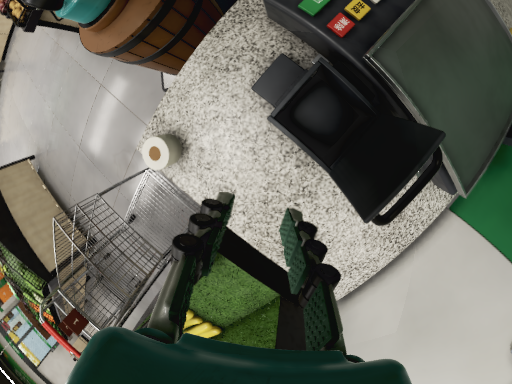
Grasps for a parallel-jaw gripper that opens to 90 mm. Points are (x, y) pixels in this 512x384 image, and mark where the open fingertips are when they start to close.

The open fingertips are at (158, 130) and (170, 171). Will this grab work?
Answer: Yes

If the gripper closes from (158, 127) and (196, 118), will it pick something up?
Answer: No

